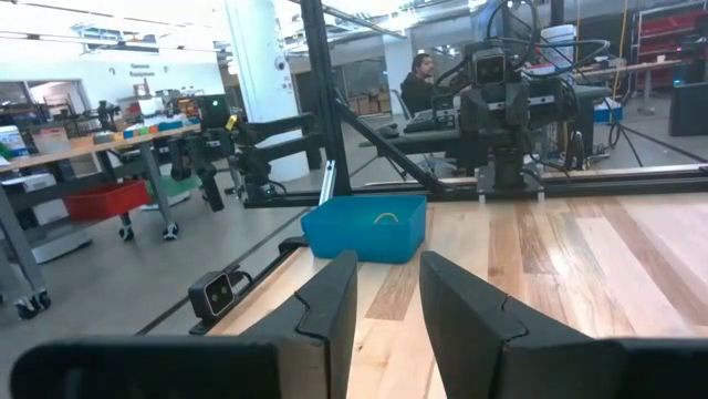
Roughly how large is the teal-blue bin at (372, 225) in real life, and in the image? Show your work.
Physical span ~ 19.1 cm
Edge pixels: (303, 229), (425, 229)
Span in the image = 425 - 303 = 122 px
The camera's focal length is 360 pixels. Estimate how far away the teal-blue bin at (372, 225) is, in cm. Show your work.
Distance from the camera = focal length * physical span / span in the image = 360 * 19.1 / 122 = 56.4 cm
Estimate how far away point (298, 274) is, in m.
0.548
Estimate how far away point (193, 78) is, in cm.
462.0
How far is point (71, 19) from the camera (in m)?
3.881
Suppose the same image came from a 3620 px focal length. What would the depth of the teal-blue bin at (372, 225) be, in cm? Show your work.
Distance from the camera = focal length * physical span / span in the image = 3620 * 19.1 / 122 = 566.7 cm
